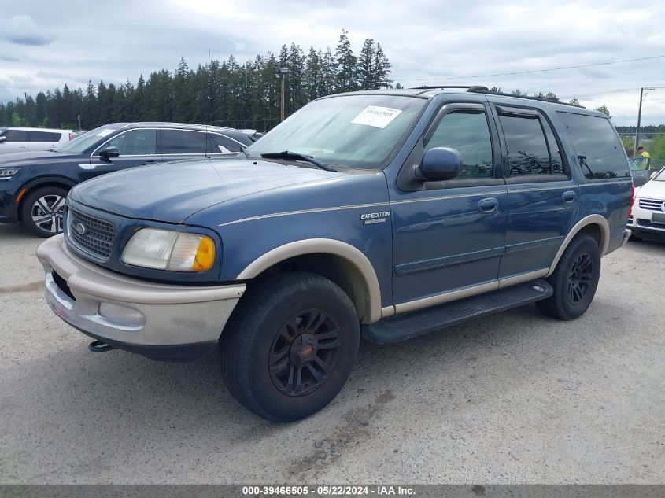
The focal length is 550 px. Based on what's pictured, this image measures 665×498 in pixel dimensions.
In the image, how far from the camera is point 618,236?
17.3 ft

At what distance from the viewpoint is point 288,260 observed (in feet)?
9.90

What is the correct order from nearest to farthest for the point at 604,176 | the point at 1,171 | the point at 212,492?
the point at 212,492
the point at 604,176
the point at 1,171

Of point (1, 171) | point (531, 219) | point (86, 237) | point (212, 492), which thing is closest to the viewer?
point (212, 492)

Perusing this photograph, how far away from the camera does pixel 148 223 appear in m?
2.61

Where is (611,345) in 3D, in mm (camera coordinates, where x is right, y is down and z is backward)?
(2248, 779, -4430)

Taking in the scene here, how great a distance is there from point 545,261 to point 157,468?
332cm

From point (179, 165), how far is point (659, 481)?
10.5 feet

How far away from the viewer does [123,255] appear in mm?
2650

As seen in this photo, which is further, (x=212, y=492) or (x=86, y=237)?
(x=86, y=237)

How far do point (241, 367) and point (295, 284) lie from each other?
1.61 ft

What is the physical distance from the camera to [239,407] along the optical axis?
10.6ft

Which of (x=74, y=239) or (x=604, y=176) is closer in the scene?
(x=74, y=239)

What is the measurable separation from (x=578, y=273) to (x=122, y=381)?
392cm

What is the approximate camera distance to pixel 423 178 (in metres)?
3.34

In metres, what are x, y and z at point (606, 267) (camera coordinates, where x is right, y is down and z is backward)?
(3.68, 0.25, -7.40)

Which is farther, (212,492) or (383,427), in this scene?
(383,427)

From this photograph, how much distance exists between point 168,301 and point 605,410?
266 cm

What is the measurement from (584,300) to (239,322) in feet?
12.0

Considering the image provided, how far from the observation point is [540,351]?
423cm

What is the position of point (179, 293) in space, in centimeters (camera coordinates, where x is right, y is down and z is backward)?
(-69, 20, -249)

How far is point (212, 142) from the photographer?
8.73m

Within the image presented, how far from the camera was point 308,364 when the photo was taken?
3027 millimetres
